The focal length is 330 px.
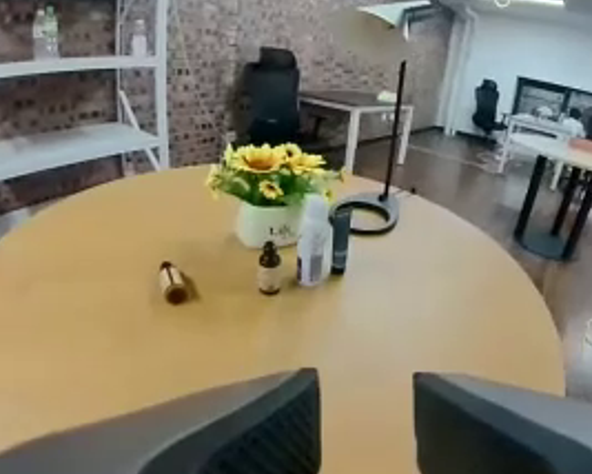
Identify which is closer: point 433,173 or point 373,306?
point 373,306

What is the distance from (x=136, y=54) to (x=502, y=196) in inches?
135.05

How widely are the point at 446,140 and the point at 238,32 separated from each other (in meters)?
3.944

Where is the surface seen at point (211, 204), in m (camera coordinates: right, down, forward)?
(-0.187, -0.069, 0.743)

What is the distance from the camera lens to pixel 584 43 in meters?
3.394

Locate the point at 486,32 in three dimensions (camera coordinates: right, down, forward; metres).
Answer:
(3.132, -3.472, 4.421)

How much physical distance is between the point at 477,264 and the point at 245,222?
0.435m

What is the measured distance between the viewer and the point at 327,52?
3.188m

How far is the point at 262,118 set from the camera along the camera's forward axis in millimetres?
2547

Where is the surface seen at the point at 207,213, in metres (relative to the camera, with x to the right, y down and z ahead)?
(-0.187, -0.047, 0.708)

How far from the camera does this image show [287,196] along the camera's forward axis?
544 mm

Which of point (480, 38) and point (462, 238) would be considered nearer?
point (462, 238)

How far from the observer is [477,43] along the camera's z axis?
4.601m

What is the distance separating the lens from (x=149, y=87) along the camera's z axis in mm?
2165

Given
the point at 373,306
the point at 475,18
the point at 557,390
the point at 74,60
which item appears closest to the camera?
the point at 557,390

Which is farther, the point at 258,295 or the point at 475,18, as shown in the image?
the point at 475,18

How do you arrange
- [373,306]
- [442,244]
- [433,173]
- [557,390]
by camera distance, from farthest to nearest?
[433,173] > [442,244] > [373,306] > [557,390]

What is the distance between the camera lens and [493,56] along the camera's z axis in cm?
450.8

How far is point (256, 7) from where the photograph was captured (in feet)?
7.961

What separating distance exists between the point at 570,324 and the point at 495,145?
182.83 inches

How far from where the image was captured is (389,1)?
11.575 feet

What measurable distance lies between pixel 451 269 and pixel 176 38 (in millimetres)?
2432

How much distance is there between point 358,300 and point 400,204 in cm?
39.9
